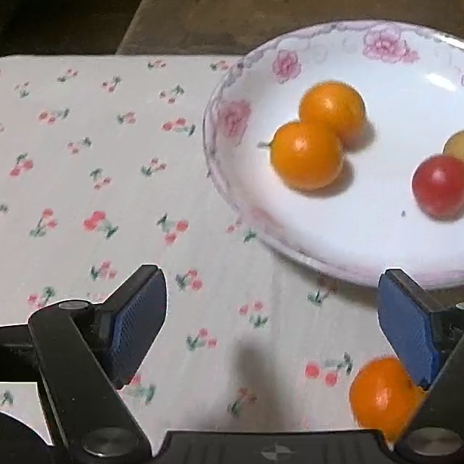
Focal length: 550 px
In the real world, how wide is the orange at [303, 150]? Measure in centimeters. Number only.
3.5
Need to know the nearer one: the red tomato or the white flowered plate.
red tomato
